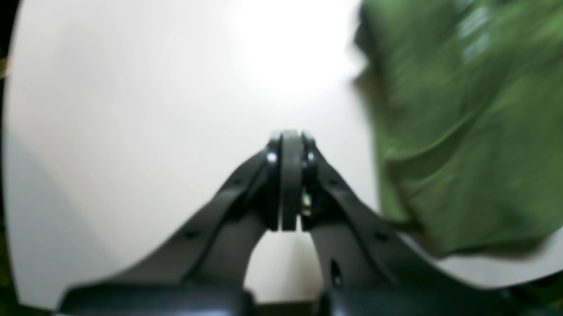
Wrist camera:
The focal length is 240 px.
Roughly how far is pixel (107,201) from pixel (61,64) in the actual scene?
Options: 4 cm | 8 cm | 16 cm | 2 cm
16 cm
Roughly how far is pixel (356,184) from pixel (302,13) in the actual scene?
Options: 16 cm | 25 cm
16 cm
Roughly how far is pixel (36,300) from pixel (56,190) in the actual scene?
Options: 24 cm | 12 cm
12 cm
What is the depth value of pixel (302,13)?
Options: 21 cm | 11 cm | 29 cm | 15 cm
21 cm
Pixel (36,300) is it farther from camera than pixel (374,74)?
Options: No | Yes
Yes
